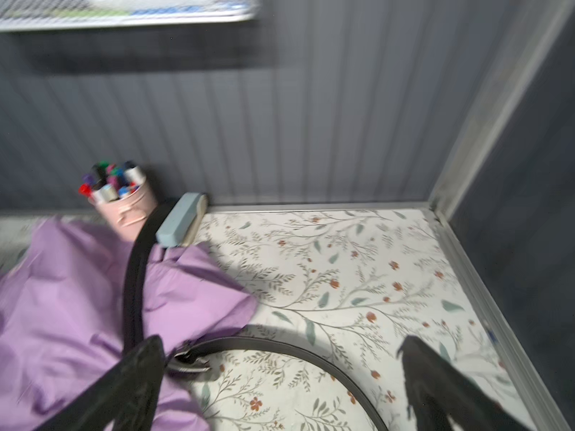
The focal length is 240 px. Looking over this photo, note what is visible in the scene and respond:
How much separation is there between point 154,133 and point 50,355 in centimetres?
35.7

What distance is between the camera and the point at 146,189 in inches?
18.26

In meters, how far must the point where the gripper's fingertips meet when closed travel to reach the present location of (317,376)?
0.290

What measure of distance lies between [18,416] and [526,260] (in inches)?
27.93

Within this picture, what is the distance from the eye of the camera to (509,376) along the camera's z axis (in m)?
0.326

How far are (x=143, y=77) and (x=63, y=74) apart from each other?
135 mm

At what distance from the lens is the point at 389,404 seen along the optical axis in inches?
12.29

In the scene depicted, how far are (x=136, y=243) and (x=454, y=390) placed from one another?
48.1 cm

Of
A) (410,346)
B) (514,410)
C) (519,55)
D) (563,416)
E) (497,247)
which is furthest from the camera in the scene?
(497,247)

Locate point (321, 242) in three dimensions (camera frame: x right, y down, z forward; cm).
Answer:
(6.8, 5.0, 49.0)

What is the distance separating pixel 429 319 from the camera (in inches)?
14.96

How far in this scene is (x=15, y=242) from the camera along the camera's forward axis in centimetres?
51.7

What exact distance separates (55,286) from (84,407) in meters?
0.380

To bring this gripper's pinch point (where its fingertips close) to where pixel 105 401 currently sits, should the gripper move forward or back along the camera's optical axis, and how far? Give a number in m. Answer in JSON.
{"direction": "back", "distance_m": 0.035}

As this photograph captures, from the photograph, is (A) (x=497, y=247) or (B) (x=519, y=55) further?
(A) (x=497, y=247)

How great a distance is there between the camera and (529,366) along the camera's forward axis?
359 millimetres

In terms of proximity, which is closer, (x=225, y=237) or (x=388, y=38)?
(x=388, y=38)

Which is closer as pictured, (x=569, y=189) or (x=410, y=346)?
(x=410, y=346)

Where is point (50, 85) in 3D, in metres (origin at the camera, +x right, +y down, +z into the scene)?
(-0.412, -0.211, 0.412)

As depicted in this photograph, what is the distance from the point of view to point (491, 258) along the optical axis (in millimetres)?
447

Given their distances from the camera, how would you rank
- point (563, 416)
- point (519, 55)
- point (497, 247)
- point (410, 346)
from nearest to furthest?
point (410, 346) → point (563, 416) → point (519, 55) → point (497, 247)

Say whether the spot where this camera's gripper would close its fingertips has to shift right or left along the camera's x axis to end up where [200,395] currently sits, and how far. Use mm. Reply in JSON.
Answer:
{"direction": "left", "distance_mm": 118}

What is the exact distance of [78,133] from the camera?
18.54 inches

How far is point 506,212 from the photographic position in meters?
0.412

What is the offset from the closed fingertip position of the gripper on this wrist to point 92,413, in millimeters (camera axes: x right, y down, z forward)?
(-46, -5, -38)

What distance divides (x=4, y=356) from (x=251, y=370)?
0.305m

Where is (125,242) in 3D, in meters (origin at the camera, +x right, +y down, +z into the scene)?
(-0.326, 0.050, 0.483)
